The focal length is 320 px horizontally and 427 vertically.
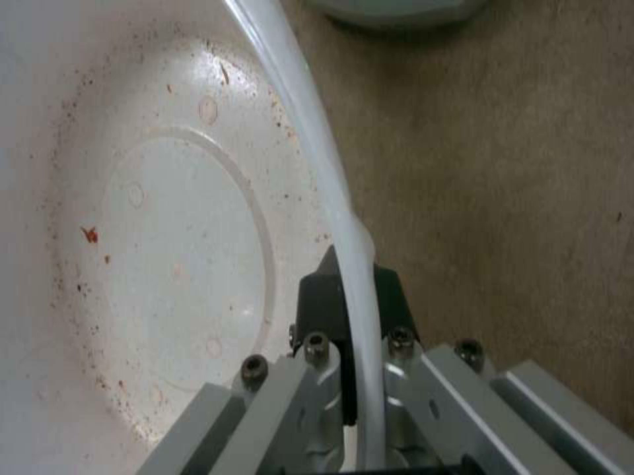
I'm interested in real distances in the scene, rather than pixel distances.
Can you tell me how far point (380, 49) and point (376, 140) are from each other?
0.148 m

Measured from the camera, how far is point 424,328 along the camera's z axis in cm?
75.8

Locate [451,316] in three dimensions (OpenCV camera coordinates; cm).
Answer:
(30.5, 13.3, 73.0)

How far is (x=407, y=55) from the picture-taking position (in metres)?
0.691

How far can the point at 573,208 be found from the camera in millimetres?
619

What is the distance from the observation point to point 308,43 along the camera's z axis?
0.760 m

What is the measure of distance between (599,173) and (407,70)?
391 mm

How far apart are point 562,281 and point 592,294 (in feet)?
0.171

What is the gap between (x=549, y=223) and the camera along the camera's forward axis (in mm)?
637

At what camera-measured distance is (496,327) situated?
0.698 metres

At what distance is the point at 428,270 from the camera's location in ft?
2.415

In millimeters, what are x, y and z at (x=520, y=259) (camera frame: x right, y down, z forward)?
(421, 33, 665)

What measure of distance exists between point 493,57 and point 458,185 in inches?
7.83

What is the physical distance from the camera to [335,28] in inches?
28.94

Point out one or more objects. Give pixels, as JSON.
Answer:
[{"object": "bowl", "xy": [164, 251]}]
